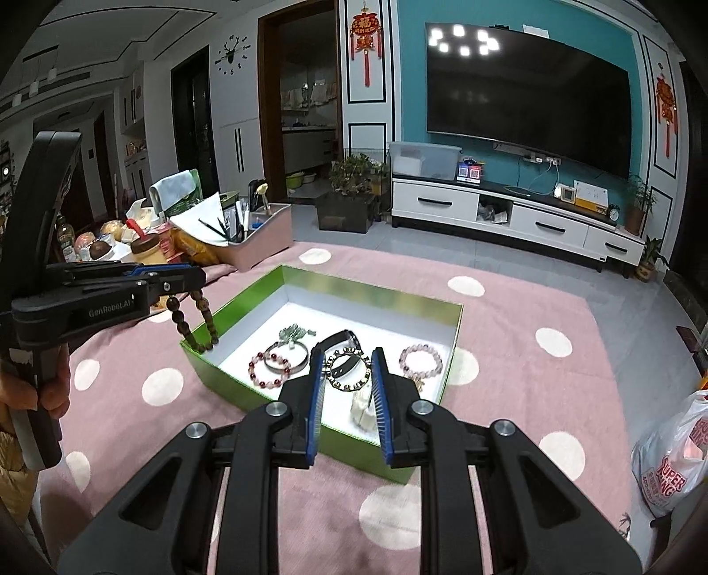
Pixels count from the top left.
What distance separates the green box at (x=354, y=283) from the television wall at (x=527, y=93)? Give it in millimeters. Just about 2005mm.
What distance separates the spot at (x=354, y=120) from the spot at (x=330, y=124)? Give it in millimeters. Just about 2061mm.
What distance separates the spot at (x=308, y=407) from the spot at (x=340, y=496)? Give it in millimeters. Just about 193mm.
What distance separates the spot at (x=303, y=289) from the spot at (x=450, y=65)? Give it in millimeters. Just about 2004mm.
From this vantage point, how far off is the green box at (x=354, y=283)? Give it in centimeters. I'd estimate 37.1cm.
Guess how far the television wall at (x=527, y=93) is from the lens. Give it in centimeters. It's roughly 122.0cm from the lens.
